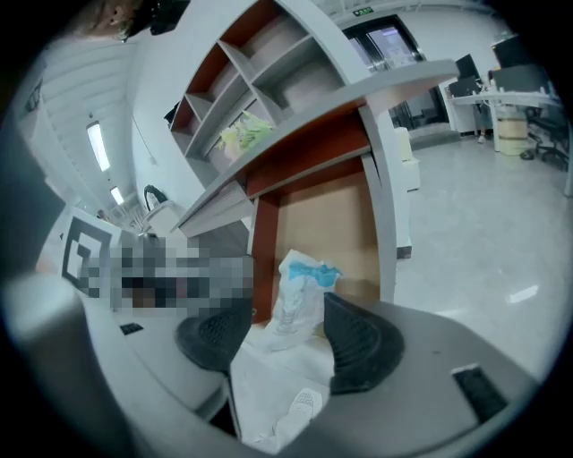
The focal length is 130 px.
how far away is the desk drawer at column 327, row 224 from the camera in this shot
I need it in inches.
About 7.9 in
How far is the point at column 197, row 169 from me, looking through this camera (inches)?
About 29.0 in
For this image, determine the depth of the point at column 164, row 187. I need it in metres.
About 1.400 m
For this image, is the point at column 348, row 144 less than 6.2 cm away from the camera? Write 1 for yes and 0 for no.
0
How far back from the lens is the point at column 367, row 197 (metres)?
About 0.166 m
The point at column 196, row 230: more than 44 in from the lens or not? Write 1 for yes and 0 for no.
0
